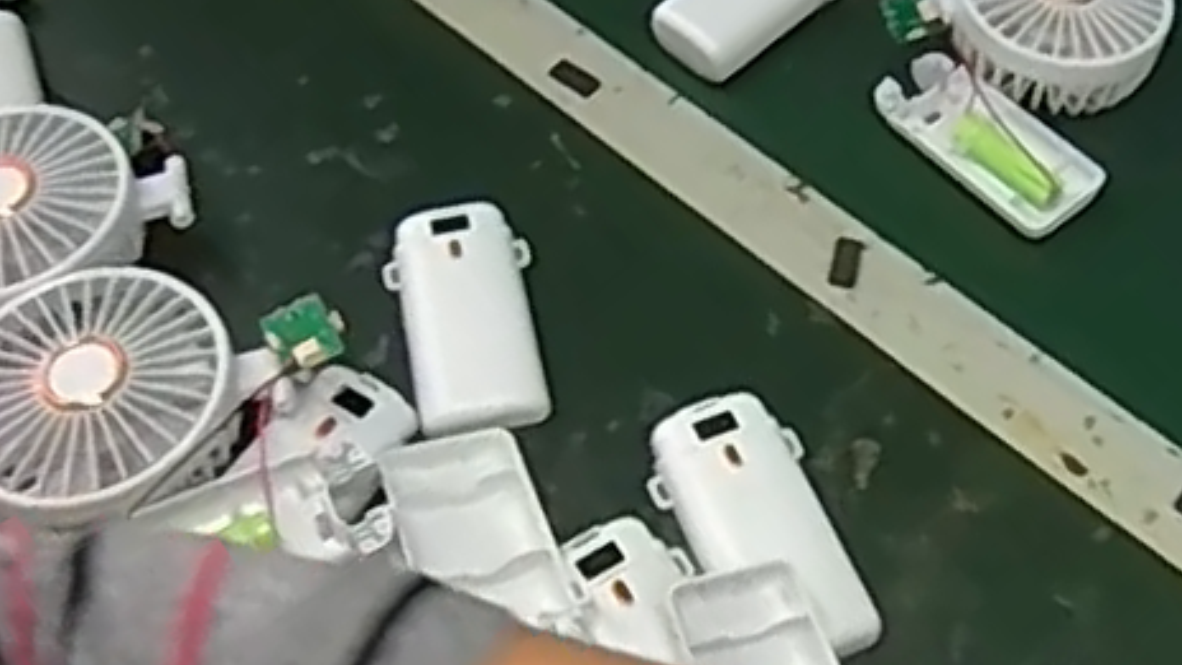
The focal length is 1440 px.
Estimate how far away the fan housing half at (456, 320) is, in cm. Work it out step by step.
Edges: (447, 206), (481, 431)
Physical span ≈ 8.0 cm
Span in pixels = √((481 − 447)² + (431 − 206)²) = 228 px
Distance = focal length × physical span ÷ span in pixels = 1440 × 8.0 ÷ 228 = 50.5 cm
